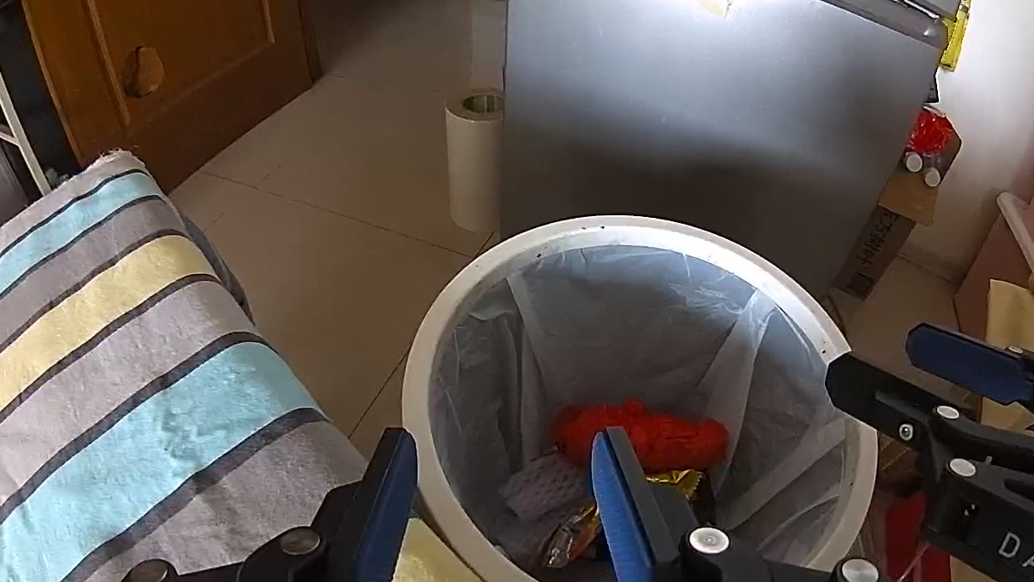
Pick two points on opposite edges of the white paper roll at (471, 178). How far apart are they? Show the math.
True span: about 26.5 cm
Opposite edges: (470, 231), (474, 91)
Span in pixels = sqrt((474 - 470)^2 + (231 - 91)^2) = 140 px
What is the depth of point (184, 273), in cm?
22.2
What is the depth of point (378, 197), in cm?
107.8
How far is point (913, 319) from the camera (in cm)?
87.5
